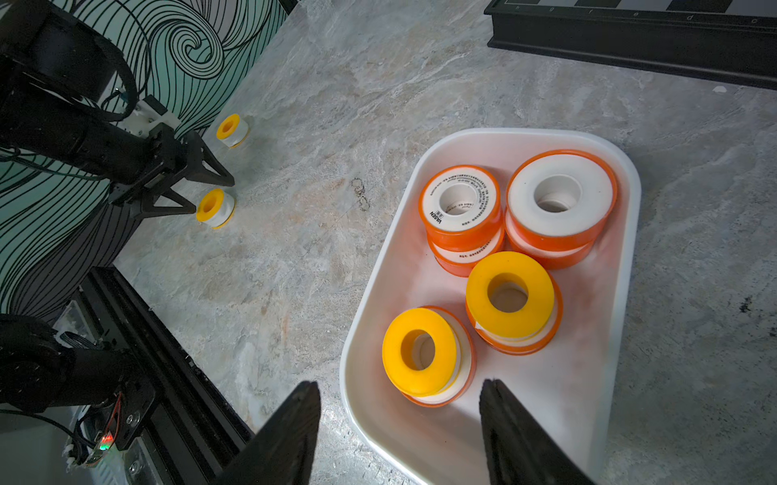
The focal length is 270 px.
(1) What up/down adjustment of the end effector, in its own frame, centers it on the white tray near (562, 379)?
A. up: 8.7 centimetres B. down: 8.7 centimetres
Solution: B.
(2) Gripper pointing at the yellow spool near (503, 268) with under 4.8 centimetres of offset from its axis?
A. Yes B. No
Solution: B.
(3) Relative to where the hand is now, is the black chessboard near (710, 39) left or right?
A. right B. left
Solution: A.
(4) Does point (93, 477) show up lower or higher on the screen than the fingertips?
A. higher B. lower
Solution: B.
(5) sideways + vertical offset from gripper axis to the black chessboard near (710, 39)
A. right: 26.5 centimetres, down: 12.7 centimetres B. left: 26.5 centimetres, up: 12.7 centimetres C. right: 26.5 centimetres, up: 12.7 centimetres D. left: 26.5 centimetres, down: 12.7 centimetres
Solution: C.
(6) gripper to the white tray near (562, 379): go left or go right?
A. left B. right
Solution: B.
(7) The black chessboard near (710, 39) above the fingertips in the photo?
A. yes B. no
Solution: A.
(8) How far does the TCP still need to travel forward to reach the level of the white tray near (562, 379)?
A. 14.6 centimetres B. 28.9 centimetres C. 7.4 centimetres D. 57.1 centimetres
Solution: C.
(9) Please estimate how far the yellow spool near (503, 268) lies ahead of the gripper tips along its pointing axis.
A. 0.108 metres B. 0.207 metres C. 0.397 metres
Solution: A.
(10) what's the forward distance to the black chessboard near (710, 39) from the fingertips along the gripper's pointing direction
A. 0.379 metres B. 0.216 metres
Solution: B.
